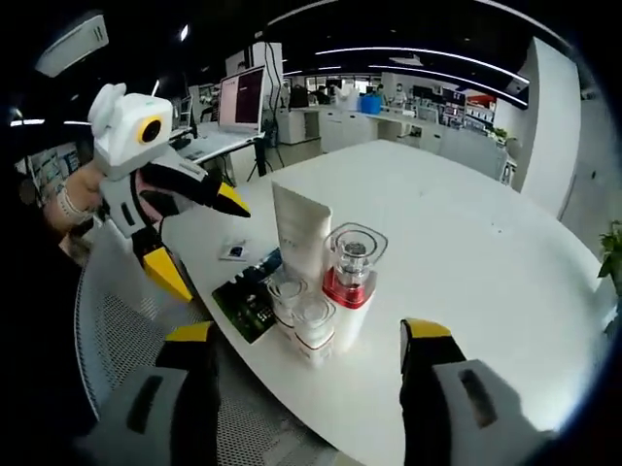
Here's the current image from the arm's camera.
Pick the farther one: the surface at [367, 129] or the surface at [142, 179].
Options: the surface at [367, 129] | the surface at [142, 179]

the surface at [367, 129]

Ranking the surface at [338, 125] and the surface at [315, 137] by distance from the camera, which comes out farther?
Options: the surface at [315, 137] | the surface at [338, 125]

the surface at [315, 137]

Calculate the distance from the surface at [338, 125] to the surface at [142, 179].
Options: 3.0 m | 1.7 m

3.0 m

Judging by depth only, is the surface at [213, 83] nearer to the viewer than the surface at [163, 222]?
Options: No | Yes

No

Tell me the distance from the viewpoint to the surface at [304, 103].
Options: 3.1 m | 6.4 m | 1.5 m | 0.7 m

3.1 m

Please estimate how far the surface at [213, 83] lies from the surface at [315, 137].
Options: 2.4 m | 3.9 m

2.4 m

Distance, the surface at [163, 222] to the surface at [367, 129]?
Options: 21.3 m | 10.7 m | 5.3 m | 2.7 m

2.7 m

